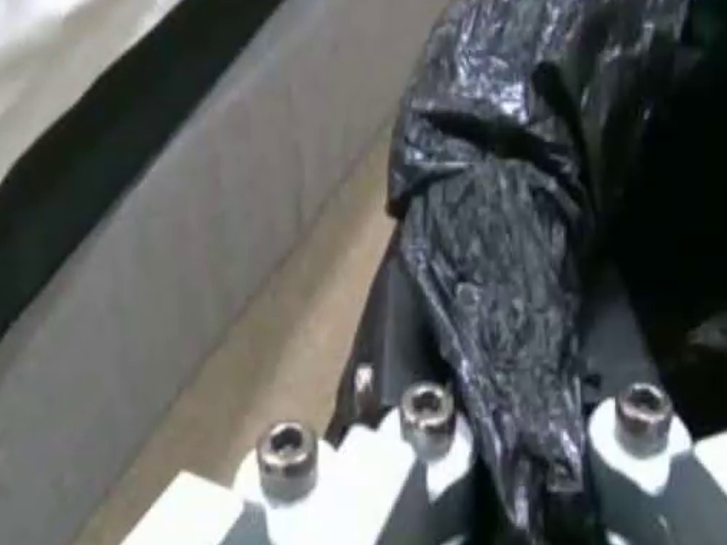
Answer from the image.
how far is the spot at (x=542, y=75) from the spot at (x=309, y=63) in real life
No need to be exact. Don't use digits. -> Five hundred thirty-three millimetres
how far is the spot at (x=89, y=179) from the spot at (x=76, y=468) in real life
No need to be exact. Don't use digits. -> One hundred seventy millimetres
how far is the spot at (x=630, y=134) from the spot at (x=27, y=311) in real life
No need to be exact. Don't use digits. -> Four hundred sixteen millimetres
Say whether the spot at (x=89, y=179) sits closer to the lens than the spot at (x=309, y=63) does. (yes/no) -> Yes
